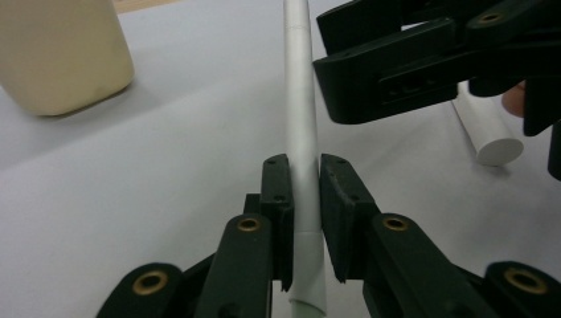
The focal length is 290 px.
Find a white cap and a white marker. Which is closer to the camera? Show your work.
White cap: pixel (486, 130), depth ~ 20.5 cm
White marker: pixel (301, 133), depth ~ 10.2 cm
Compare the depths: 10.2 < 20.5
Closer: white marker
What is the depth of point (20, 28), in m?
0.164
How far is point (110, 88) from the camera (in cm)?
22.2
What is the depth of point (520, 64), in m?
0.075
